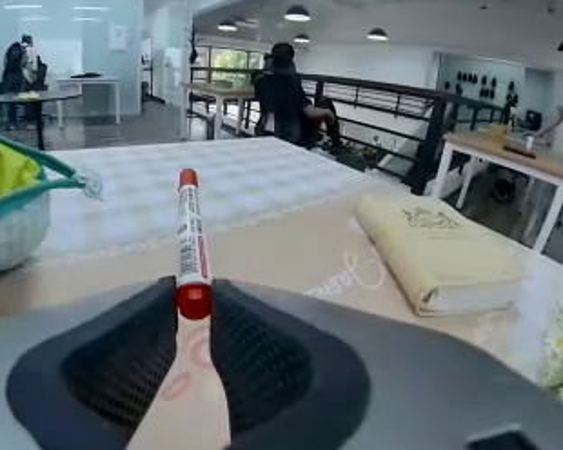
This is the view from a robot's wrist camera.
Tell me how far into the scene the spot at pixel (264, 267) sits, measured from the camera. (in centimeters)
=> About 34.0 centimeters.
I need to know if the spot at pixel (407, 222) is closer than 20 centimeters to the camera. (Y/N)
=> N
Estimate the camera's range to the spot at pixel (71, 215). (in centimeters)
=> The depth is 32.4 centimeters.
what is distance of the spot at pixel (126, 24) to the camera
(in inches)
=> 130.8 inches or so.
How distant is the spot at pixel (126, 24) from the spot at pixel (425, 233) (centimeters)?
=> Roughly 527.8 centimeters in a straight line.
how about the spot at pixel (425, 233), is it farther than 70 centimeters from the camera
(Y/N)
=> N
